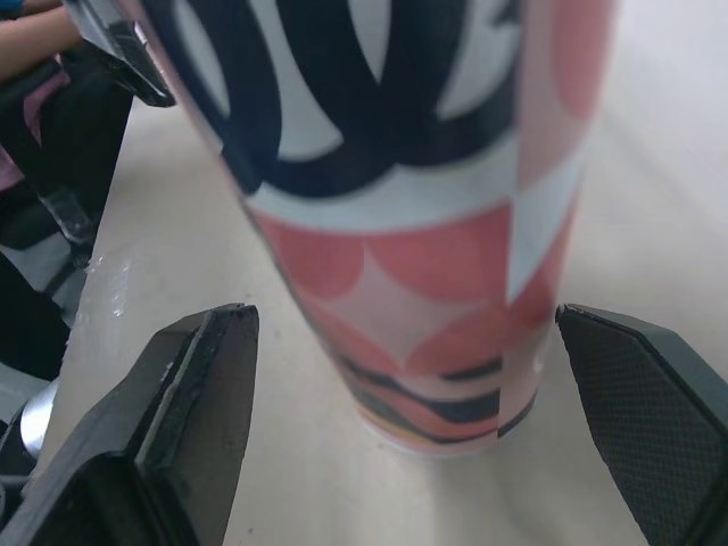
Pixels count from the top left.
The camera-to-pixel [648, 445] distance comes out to 70 millimetres.
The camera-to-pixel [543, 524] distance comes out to 107 millimetres.
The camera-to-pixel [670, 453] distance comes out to 65 millimetres.
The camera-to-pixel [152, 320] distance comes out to 190 millimetres.
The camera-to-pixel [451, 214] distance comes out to 60 millimetres.
